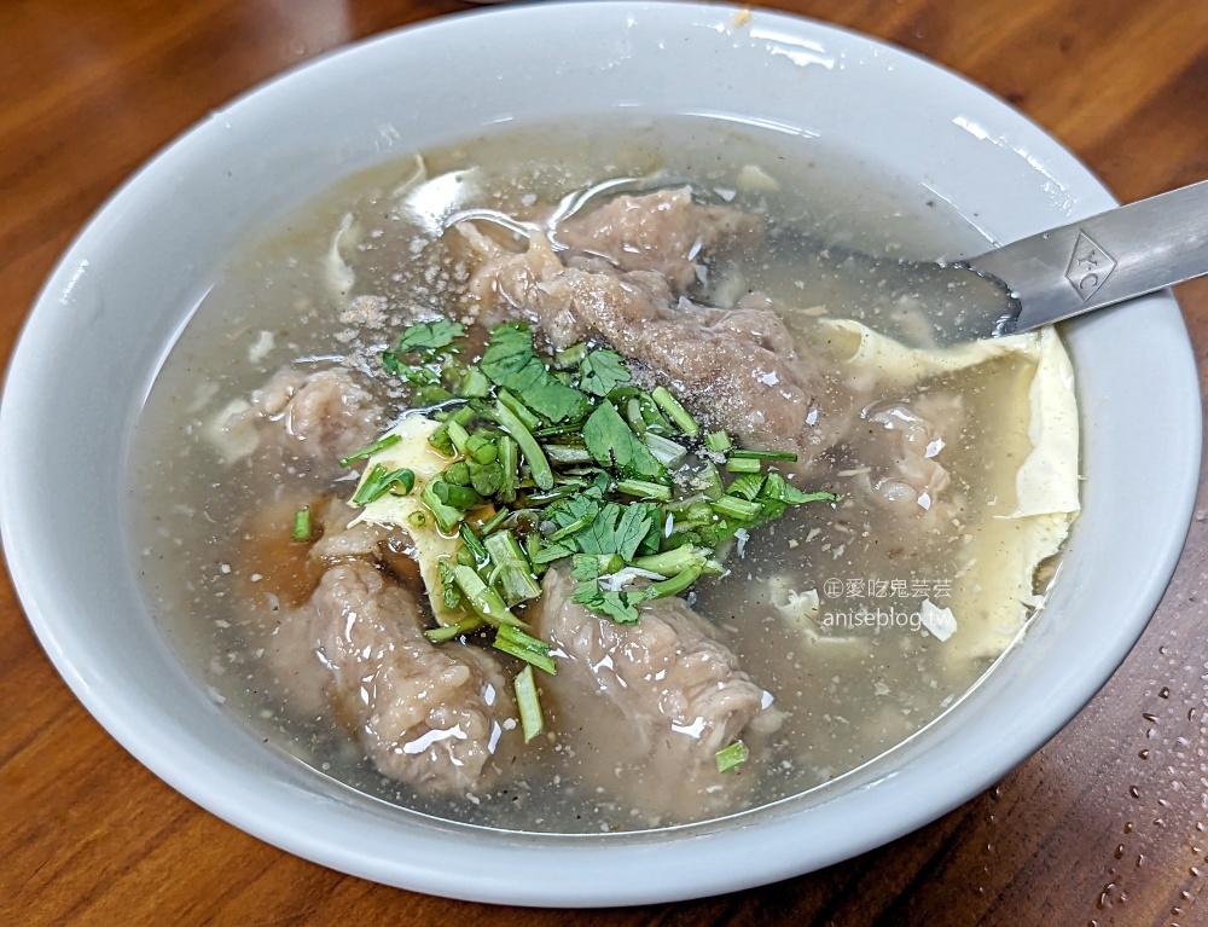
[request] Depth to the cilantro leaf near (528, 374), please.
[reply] The camera is 206 millimetres from the cilantro leaf near (528, 374).
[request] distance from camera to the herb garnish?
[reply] Maybe 195 millimetres.
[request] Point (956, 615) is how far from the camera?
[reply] I'd say 191 millimetres.
